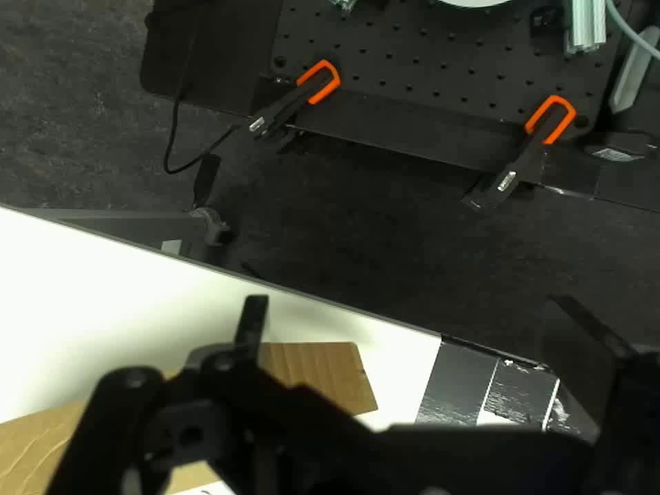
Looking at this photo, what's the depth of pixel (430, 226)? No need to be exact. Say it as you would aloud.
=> one hundred twenty-one centimetres
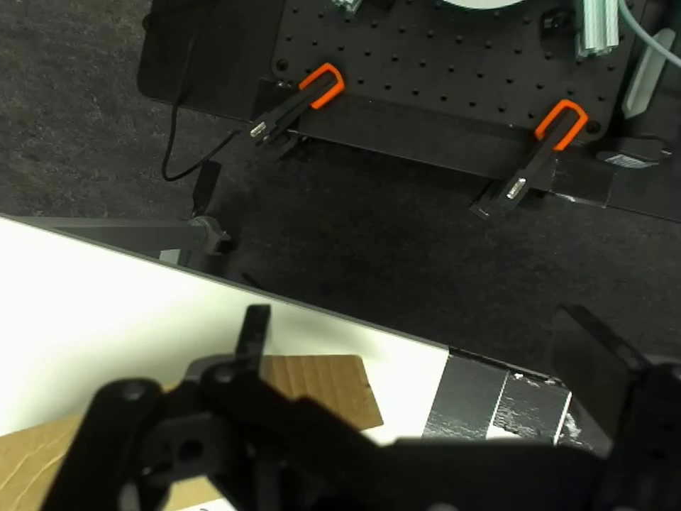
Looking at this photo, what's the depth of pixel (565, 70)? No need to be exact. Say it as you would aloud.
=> forty-four centimetres
